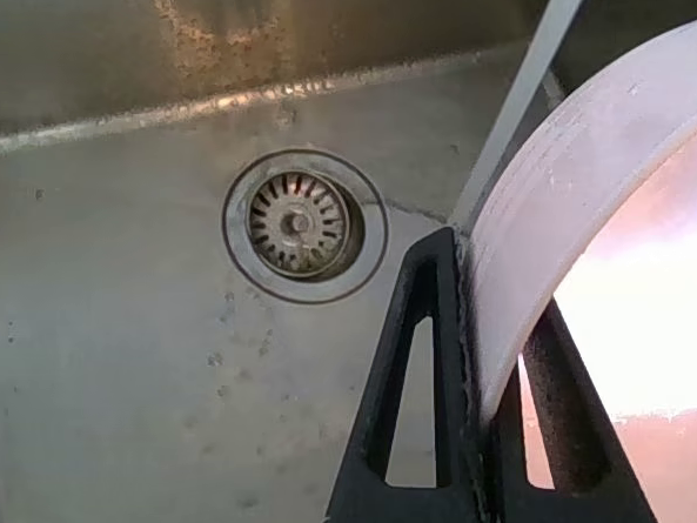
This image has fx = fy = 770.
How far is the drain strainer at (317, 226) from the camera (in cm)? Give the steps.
Real span ≈ 11.5 cm
Edge pixels: (223, 226), (386, 226)
Apparent span = 386 - 223 = 163 px
Depth = focal length × real span / apparent span = 770 × 11.5 / 163 = 54.3 cm
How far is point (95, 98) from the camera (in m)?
0.501
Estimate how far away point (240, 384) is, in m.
0.498
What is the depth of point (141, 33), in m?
0.460
